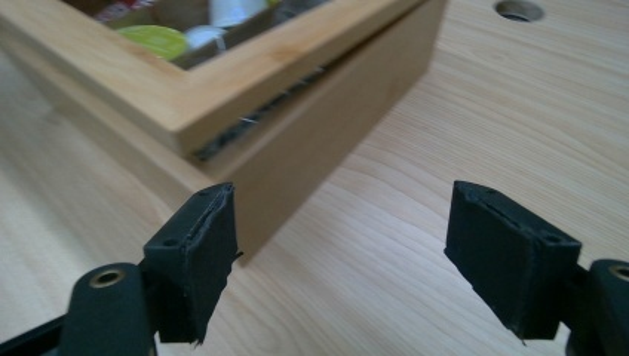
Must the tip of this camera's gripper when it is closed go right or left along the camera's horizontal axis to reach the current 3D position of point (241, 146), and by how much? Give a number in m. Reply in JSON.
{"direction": "left", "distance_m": 0.040}

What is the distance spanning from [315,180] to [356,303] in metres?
0.076

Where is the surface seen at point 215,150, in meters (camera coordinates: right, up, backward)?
(-0.041, 0.012, -0.136)

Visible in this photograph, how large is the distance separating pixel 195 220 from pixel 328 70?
0.117m

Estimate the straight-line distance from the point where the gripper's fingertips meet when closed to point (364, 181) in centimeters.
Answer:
10.5

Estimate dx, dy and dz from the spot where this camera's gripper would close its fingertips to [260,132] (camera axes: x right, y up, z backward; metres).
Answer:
(-0.032, 0.029, -0.030)

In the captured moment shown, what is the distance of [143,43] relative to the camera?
0.628 ft

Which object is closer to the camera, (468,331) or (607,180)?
(468,331)

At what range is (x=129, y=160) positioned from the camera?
0.614ft

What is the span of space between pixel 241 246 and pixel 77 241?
4.23 inches

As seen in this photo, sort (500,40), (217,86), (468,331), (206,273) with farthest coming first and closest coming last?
(500,40)
(468,331)
(217,86)
(206,273)

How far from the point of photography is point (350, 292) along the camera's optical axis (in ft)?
0.563

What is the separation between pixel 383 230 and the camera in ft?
0.632

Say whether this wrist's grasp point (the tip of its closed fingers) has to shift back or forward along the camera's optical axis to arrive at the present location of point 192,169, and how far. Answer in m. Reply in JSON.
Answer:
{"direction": "forward", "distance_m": 0.020}

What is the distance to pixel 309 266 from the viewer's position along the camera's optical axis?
181mm

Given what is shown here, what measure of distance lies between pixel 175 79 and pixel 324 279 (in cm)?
12.3

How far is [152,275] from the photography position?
6.4 centimetres

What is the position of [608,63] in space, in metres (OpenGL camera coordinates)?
(0.261, 0.102, -0.282)

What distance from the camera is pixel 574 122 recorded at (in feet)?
0.790

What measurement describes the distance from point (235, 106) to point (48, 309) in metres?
0.160

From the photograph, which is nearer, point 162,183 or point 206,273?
point 206,273

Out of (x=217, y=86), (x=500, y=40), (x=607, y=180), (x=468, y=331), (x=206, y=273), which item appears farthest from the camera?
(x=500, y=40)

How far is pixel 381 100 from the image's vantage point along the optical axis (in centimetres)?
22.7

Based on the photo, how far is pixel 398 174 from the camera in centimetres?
21.7

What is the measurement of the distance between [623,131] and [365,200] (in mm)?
202

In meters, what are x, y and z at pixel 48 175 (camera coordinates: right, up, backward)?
(-0.186, 0.002, -0.224)

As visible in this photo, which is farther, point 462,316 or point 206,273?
point 462,316
